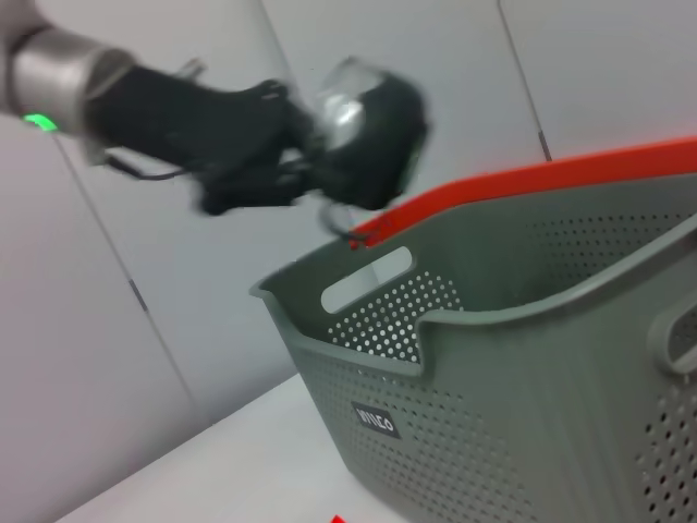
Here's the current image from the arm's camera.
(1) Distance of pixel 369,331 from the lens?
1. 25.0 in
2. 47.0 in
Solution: 1
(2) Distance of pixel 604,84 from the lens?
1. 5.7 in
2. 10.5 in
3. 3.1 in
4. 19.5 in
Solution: 4
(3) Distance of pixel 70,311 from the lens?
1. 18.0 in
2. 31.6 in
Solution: 2
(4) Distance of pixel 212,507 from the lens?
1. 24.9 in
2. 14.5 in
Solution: 1
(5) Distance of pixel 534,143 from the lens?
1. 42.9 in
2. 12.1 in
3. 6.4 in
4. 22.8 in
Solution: 4
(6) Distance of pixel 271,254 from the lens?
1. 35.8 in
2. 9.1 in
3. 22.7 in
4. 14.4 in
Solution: 1
